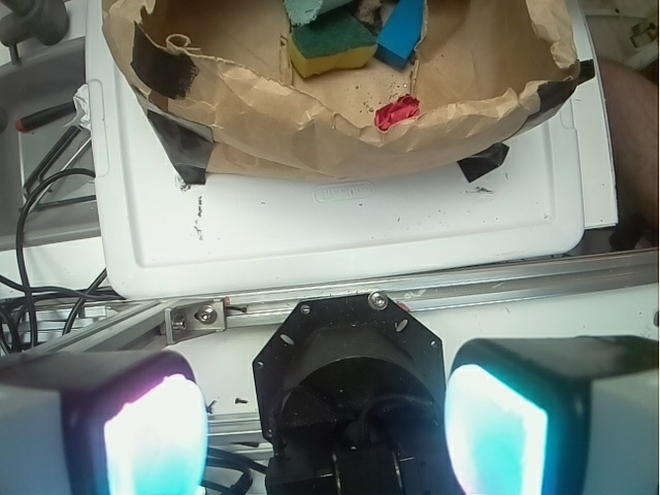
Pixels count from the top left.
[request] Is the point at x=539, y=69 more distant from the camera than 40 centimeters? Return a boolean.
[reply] False
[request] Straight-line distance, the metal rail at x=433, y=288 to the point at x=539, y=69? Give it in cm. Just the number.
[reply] 17.5
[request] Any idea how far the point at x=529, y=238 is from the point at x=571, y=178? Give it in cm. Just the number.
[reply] 6.9
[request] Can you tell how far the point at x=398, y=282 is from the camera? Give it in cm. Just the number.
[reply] 28.9
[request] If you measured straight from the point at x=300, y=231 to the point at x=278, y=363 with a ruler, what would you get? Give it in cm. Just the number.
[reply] 11.4
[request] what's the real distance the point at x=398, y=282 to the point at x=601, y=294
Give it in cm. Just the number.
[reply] 19.3
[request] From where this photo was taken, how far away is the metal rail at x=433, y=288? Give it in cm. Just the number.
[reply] 29.0
